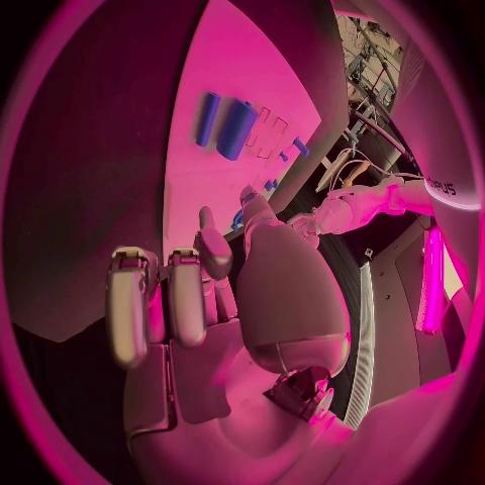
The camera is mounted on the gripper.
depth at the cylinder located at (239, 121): 13.3cm
